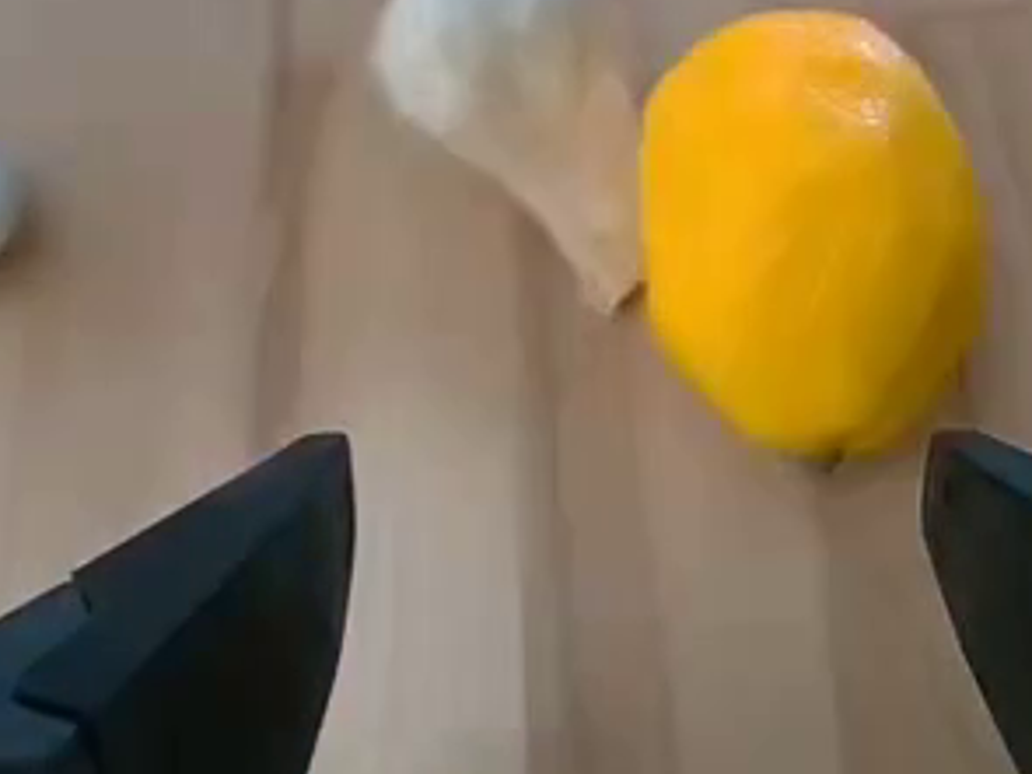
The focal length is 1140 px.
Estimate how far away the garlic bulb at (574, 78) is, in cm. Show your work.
Actual size ~ 3.2 cm
Edges: (484, 170), (624, 28)
Apparent size = sqrt((624 - 484)**2 + (170 - 28)**2) = 199 px
Depth = focal length * actual size / apparent size = 1140 * 3.2 / 199 = 18.3 cm
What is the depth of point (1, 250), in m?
0.22
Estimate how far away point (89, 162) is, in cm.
22.2
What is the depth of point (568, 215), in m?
0.18
